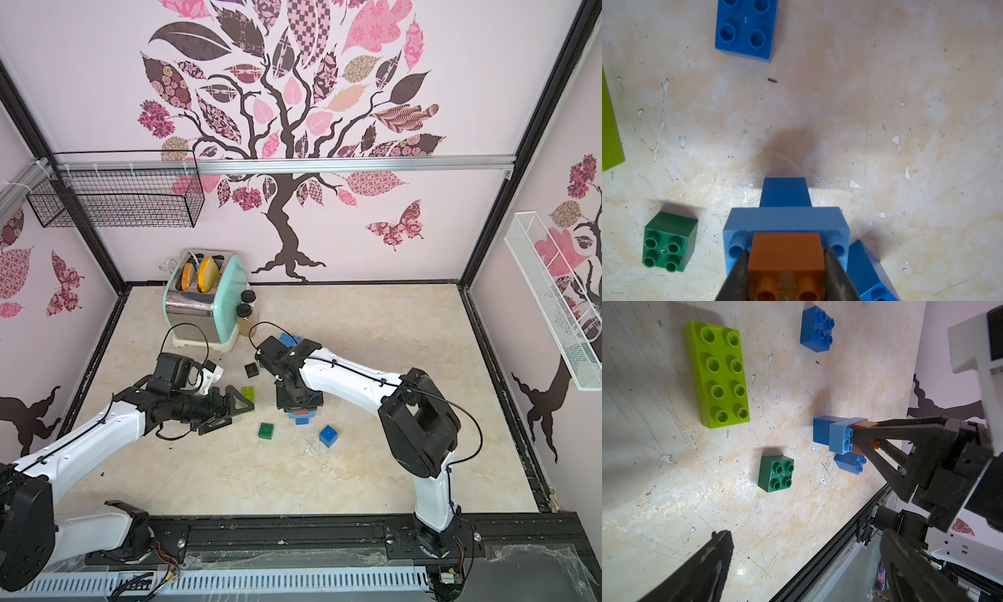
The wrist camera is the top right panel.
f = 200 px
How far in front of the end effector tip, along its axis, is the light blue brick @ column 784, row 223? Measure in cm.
1.2

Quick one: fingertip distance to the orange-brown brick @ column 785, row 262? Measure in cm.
1.7

